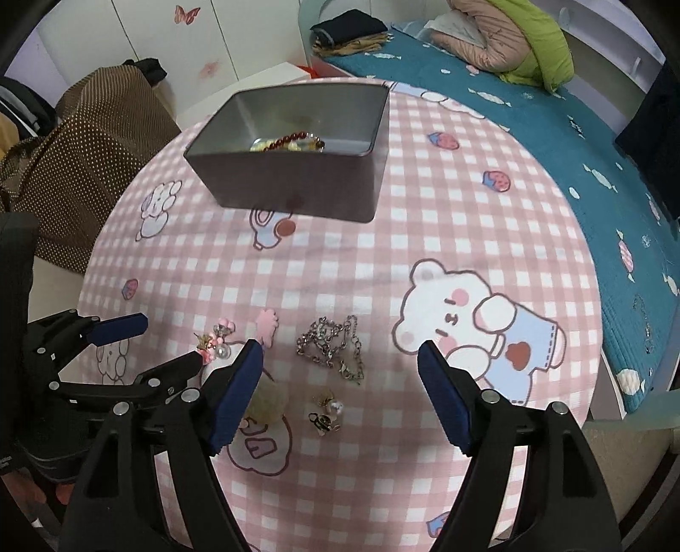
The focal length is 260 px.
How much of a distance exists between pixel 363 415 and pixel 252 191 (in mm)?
177

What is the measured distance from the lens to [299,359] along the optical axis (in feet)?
0.53

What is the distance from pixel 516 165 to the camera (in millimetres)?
202

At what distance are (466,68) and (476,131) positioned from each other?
3.388ft

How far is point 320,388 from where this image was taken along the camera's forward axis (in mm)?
154

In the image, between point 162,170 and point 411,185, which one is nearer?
point 411,185

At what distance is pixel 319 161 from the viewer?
0.14 meters

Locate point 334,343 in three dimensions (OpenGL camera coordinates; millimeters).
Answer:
(-3, -43, -164)

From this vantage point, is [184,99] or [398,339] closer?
[398,339]

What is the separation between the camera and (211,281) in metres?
0.19

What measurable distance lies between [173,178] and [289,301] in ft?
0.74

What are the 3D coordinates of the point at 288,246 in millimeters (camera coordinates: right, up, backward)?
(-39, 23, -195)

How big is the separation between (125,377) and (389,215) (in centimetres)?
27.3

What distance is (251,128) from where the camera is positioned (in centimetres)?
23.2

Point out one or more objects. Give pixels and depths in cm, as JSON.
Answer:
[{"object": "bed", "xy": [531, 127], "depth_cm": 60.8}, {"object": "cartoon-bear tablecloth", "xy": [425, 221], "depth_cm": 18.9}]

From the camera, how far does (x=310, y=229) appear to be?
19.8 cm

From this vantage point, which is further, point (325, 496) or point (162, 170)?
point (162, 170)

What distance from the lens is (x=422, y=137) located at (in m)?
0.23
